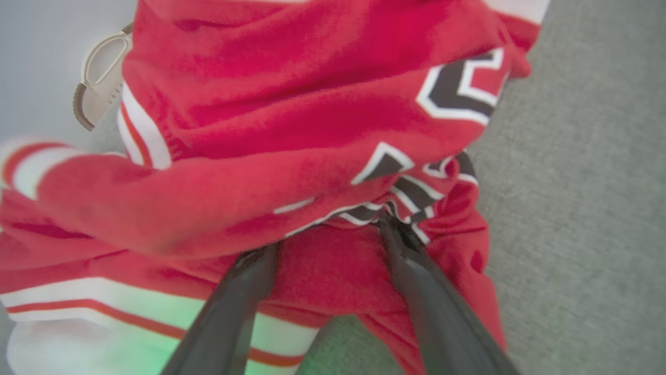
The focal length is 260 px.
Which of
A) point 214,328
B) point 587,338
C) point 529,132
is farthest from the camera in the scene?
point 529,132

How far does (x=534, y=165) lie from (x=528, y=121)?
22 millimetres

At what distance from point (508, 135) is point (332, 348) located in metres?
0.115

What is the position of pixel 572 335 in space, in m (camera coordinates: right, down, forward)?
(0.087, 0.056, 0.086)

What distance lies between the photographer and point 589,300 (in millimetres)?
89

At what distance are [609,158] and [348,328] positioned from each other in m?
0.131

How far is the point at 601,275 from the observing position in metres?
0.091

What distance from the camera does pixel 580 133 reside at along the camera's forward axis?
108mm

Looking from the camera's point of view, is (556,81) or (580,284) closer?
(580,284)

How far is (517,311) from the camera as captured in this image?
3.58 inches

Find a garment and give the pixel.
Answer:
[291, 120]

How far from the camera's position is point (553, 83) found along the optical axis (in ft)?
0.383

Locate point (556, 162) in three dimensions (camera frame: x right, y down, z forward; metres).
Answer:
(0.095, -0.007, 0.105)

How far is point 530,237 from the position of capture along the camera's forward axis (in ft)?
0.319

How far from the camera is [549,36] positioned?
0.126 m

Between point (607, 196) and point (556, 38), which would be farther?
point (556, 38)

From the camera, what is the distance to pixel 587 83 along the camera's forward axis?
0.115 meters

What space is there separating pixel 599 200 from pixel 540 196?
0.079 ft
